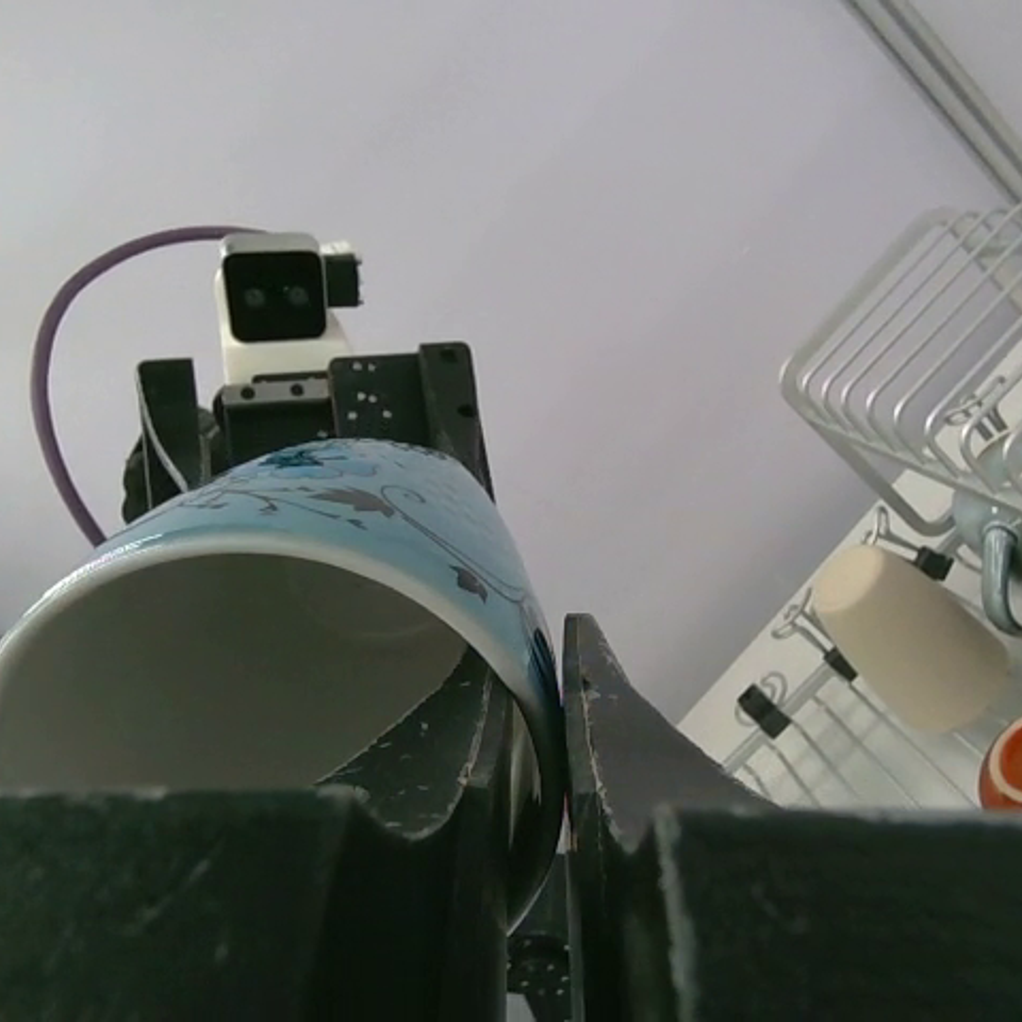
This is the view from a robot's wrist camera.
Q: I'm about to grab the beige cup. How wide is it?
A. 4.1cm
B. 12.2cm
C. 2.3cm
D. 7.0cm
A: D
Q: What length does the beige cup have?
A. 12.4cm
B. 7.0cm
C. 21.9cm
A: A
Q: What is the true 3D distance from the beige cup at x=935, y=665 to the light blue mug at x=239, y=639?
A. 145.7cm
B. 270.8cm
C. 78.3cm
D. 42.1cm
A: D
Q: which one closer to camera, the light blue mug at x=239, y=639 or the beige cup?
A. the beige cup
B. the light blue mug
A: B
